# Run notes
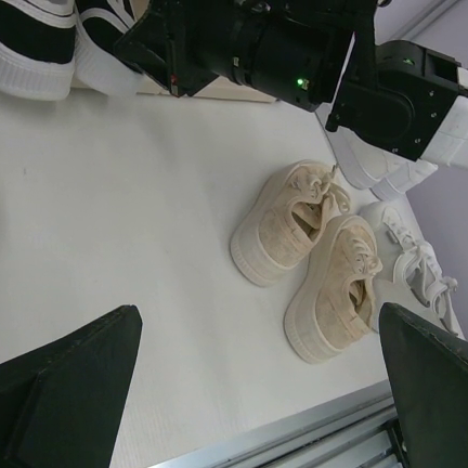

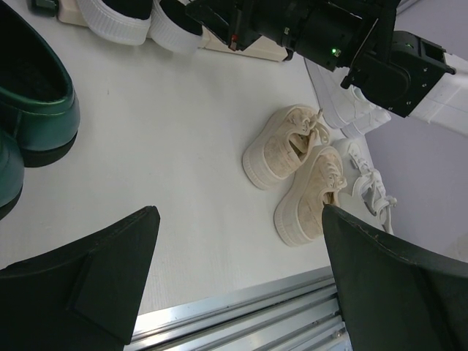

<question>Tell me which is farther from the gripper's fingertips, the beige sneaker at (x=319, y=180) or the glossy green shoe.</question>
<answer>beige sneaker</answer>
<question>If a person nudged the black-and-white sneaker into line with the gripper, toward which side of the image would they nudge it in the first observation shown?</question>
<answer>right</answer>
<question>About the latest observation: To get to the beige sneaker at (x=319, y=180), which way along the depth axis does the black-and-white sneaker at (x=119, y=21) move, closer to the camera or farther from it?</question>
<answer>farther</answer>
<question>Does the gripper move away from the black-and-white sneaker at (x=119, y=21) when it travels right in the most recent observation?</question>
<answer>yes</answer>
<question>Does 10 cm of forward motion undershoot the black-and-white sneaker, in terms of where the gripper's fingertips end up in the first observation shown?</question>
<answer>yes</answer>
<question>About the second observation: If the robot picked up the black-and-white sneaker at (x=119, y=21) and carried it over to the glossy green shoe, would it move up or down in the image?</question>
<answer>down</answer>
